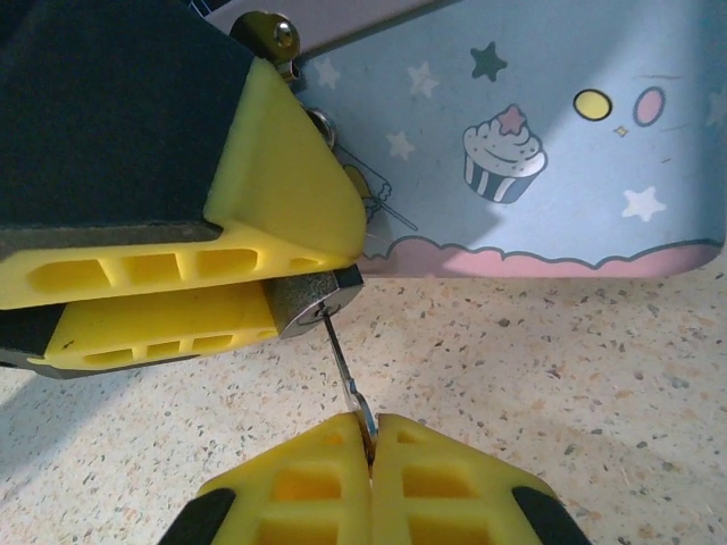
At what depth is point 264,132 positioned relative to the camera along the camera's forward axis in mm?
75

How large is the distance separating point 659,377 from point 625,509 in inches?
1.35

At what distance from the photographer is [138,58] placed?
6.6 cm

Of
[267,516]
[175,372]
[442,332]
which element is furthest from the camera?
[175,372]

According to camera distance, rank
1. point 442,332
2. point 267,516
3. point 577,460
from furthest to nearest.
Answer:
1. point 442,332
2. point 577,460
3. point 267,516

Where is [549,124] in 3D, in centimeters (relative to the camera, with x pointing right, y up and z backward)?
(3.1, 2.6, -7.5)

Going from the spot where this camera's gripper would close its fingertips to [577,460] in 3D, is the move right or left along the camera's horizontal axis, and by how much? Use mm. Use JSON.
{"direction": "right", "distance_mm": 52}

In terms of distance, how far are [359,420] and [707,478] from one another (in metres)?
0.078

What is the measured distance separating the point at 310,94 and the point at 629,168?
6.3 centimetres

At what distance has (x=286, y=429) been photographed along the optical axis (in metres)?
0.163

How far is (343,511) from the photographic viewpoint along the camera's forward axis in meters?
0.059

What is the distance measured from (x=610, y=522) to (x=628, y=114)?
0.088 m

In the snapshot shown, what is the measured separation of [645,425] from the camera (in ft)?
0.355

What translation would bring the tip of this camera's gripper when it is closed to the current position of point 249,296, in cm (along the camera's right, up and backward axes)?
(-3.0, 3.0, -1.7)

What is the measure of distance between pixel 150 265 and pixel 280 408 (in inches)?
4.49

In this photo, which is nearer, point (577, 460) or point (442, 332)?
point (577, 460)

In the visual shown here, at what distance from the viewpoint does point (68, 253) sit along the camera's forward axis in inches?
2.30

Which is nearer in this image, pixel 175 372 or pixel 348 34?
pixel 348 34

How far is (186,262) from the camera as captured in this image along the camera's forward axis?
0.070 metres

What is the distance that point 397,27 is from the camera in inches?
3.13

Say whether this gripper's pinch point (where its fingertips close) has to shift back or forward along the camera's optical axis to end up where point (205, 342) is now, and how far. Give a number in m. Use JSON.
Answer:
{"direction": "forward", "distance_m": 0.017}

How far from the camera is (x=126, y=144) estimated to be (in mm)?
62

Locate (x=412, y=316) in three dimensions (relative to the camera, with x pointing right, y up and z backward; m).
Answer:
(0.018, -0.015, -0.168)

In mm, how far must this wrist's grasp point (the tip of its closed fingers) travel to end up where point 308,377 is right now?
85

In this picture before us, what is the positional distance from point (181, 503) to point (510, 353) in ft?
0.435

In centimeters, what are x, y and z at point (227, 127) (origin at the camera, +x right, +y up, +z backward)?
(-2.2, 2.4, -7.0)

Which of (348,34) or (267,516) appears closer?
(267,516)
